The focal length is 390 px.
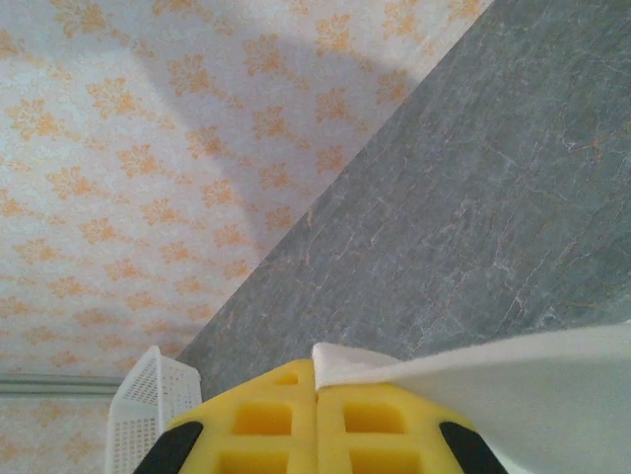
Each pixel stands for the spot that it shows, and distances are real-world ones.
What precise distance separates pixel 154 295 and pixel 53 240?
0.674ft

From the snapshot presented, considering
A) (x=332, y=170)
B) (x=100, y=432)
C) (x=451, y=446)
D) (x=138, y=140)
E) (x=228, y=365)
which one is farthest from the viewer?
(x=100, y=432)

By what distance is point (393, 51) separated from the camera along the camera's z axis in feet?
1.74

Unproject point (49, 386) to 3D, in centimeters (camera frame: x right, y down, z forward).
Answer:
(-55.0, 31.1, 77.8)

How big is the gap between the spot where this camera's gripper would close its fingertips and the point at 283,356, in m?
0.56

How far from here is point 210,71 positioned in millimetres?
474

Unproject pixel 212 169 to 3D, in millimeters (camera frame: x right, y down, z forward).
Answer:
(-159, -96, 573)

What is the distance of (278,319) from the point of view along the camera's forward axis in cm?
66.0

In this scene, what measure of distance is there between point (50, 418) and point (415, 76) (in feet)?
3.05

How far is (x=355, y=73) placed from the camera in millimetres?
535

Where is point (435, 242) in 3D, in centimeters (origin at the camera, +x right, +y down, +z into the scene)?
(14.4, 1.1, 48.0)

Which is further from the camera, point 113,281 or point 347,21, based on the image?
point 113,281

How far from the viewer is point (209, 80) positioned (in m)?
0.48

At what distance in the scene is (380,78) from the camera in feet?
1.81

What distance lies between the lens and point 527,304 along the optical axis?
382 mm

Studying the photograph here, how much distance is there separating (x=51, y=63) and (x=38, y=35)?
0.03 metres

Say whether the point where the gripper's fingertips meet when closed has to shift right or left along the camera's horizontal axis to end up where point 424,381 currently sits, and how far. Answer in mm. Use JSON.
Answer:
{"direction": "right", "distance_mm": 21}

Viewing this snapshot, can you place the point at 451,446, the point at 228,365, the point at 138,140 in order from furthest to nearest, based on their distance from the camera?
the point at 228,365 → the point at 138,140 → the point at 451,446

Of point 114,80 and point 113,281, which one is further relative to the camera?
point 113,281

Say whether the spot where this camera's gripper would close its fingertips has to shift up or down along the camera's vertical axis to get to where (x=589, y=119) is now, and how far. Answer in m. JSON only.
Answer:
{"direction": "up", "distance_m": 0.151}

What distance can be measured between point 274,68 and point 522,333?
422 mm

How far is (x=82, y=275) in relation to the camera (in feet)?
2.08

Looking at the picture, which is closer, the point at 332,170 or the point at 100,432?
the point at 332,170

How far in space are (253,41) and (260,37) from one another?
0.033 feet

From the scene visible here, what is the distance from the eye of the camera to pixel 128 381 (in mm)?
808

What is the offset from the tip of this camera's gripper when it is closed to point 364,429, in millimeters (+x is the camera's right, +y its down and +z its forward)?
(8, 2, -20)

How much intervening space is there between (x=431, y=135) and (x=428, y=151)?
0.077ft
